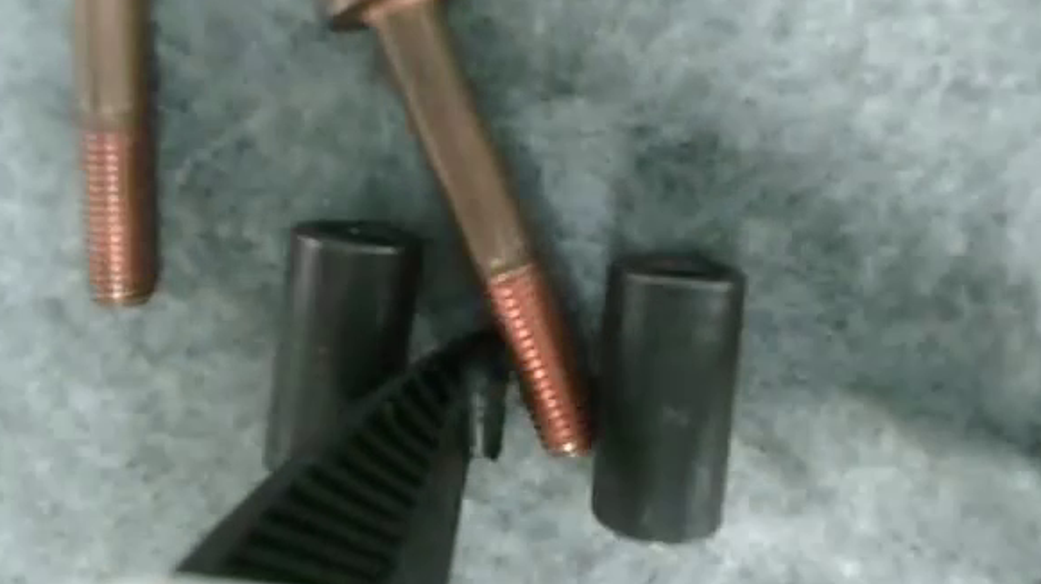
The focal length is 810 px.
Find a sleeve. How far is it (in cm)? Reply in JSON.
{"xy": [665, 398], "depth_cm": 10.3}
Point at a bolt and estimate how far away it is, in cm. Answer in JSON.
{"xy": [445, 137], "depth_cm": 10.8}
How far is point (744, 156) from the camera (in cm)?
11.0
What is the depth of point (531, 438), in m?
0.120
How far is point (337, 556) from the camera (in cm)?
8.1
